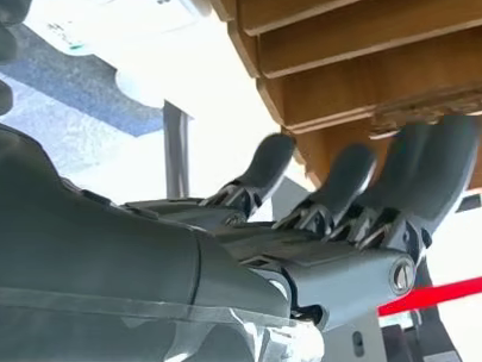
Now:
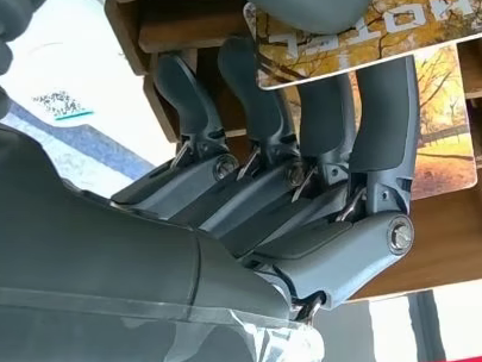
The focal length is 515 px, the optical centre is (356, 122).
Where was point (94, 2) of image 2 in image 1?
out of view
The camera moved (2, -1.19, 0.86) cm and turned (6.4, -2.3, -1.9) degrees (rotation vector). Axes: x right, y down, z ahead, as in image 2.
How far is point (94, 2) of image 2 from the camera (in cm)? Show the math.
In image 1: out of view, so can't triangulate
Estimated depth ≈ 20.8 cm
